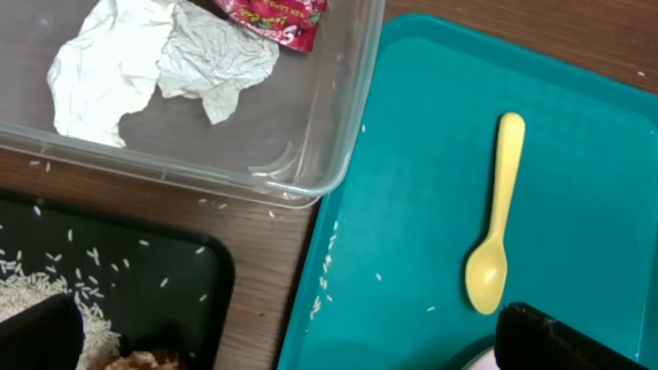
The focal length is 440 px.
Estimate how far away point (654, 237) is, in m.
0.368
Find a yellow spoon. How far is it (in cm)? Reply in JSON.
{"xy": [487, 259], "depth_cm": 33.0}
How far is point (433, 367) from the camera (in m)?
0.325
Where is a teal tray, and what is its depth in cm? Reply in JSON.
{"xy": [391, 337], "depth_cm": 32.4}
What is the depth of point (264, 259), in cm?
32.1
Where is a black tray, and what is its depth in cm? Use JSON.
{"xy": [160, 317], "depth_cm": 30.2}
